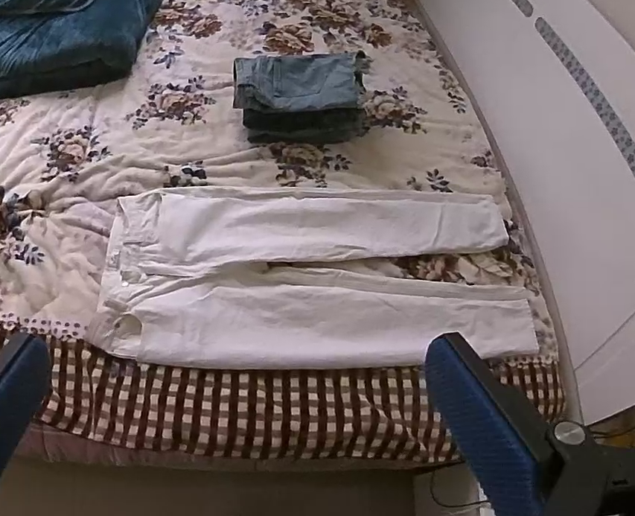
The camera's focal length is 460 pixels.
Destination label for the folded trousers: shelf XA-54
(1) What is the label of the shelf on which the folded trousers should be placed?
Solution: Shelf XA-54
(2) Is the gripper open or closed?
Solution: The gripper is open.
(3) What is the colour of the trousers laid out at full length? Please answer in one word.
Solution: White
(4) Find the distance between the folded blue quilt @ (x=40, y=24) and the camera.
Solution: 99.8 cm
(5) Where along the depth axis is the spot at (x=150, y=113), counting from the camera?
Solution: 101.6 cm
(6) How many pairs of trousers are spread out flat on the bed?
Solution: One pair of trousers is spread out flat on the bed.
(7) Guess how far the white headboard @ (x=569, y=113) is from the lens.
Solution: 87.9 cm
